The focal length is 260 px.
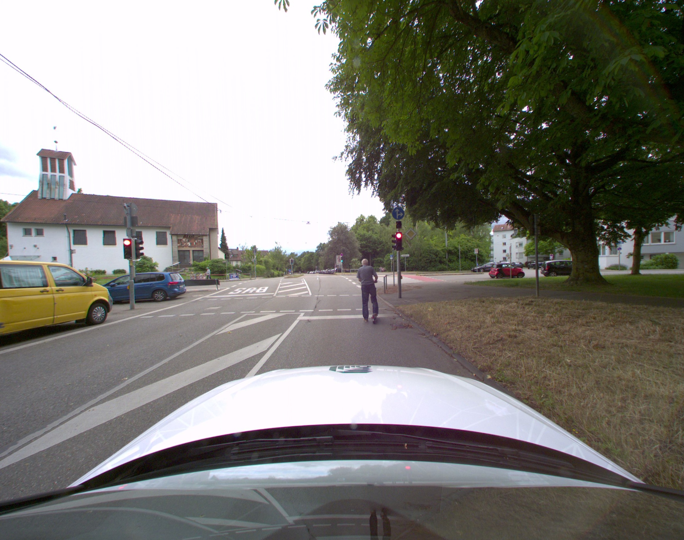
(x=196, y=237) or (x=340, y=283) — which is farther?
(x=196, y=237)

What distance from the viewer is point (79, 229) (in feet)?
123

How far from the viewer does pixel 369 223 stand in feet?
231

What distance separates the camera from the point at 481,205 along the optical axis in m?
15.6

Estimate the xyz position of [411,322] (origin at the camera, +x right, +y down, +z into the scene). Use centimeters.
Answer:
(177, 145, 698)

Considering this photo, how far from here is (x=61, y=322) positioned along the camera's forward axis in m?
6.86

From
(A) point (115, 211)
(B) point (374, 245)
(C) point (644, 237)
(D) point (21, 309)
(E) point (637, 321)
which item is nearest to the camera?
(E) point (637, 321)

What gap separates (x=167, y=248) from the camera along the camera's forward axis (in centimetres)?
4234

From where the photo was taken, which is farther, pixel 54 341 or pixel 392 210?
pixel 392 210

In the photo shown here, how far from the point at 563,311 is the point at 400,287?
12.3 metres

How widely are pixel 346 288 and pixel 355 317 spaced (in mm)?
10091

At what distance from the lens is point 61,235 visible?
36719mm

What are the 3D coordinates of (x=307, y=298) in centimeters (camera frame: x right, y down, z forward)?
(-199, 150, 1287)

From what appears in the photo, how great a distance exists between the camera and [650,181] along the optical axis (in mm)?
9468

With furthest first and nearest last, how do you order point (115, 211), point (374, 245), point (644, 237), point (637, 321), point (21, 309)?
point (374, 245) > point (115, 211) > point (644, 237) > point (21, 309) > point (637, 321)

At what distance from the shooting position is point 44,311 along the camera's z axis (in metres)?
6.40

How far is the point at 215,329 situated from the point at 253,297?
25.2ft

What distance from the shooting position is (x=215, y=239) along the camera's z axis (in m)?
45.4

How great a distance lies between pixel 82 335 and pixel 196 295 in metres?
10.4

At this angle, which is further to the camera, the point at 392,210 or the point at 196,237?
the point at 196,237

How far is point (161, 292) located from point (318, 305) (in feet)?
30.9

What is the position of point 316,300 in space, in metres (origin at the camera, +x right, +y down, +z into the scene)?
(-1.43, 1.51, 12.04)

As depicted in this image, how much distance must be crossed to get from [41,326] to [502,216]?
69.7 ft
